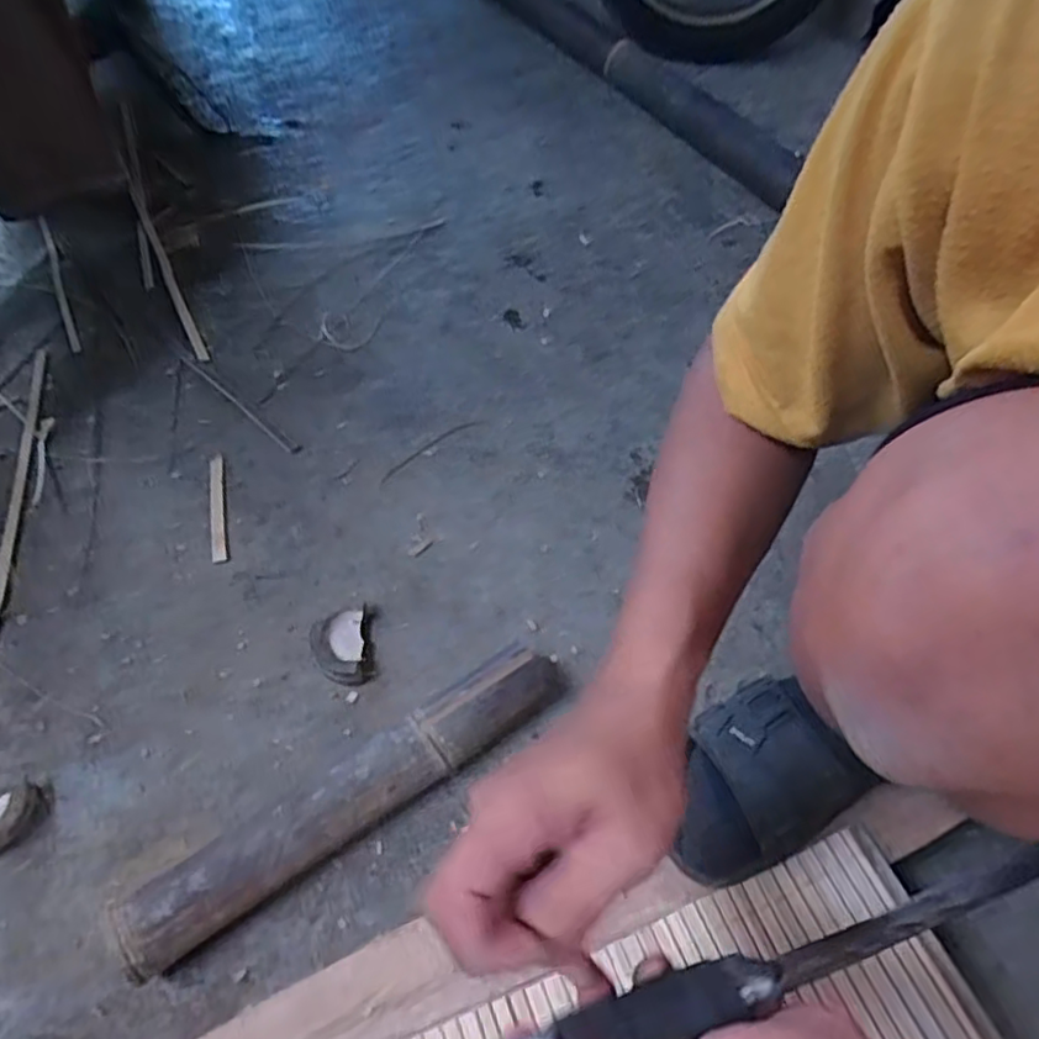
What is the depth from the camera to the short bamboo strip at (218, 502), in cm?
84.3
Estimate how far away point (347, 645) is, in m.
0.709
